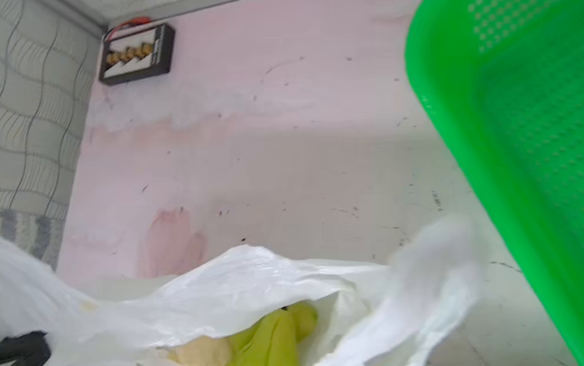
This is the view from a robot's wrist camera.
**Question:** Is point (11, 81) farther from the camera than the green pear located at (263, 358), or is it the other way around?
Options: the green pear located at (263, 358) | point (11, 81)
**Answer:** point (11, 81)

**Question:** What's the distance to point (554, 64) from the camera position?
Options: 34.4 cm | 55.7 cm
**Answer:** 34.4 cm

**Question:** Estimate, in the real 3D scene, the distance from the green pear located at (263, 358) to point (278, 7).
Options: 75.5 cm | 40.4 cm
**Answer:** 40.4 cm

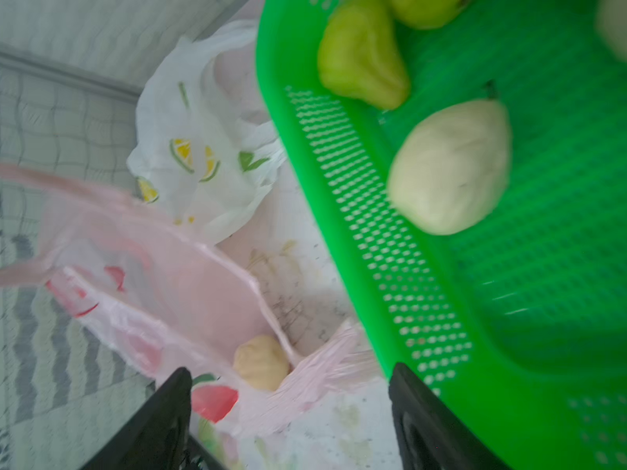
**Question:** Is point (425, 300) farther from the camera than point (347, 91), or is it the other way around?
Options: point (425, 300) | point (347, 91)
**Answer:** point (347, 91)

**Question:** What's the distance to the basket located at (363, 204) from the camera position?
Options: 13.9 cm | 5.9 cm | 9.1 cm | 21.2 cm
**Answer:** 21.2 cm

**Question:** Estimate, in the real 3D scene, the distance from point (395, 22) to the basket located at (363, 204).
Options: 16.0 cm | 31.1 cm
**Answer:** 16.0 cm

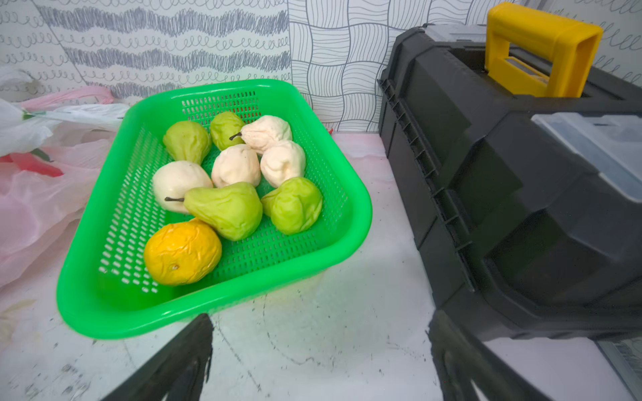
**Question:** Is the orange located at (182, 252) farther from the camera than point (275, 16), or is it the other way around?
Options: point (275, 16) | the orange located at (182, 252)
**Answer:** point (275, 16)

**Question:** What's the distance to point (400, 250) from the camera position?
Options: 4.3 cm | 29.1 cm | 8.2 cm | 15.4 cm
**Answer:** 29.1 cm

**Question:** Estimate, in the real 3D scene, the distance from point (275, 16) to the orange located at (182, 252).
Options: 37.5 cm | 120.4 cm | 67.2 cm
**Answer:** 37.5 cm

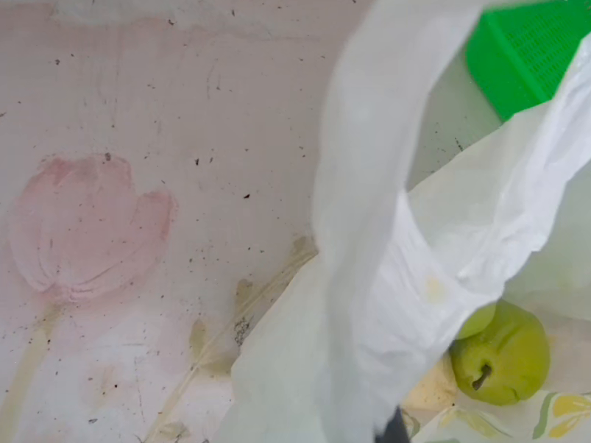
**Question:** What's the distance to point (24, 79) from the camera position?
Options: 21.9 cm | 11.4 cm | 42.0 cm | 5.9 cm
**Answer:** 42.0 cm

**Question:** Estimate, in the real 3D scene, the distance from point (40, 236) to point (138, 83).
Options: 25.1 cm | 13.4 cm
**Answer:** 13.4 cm

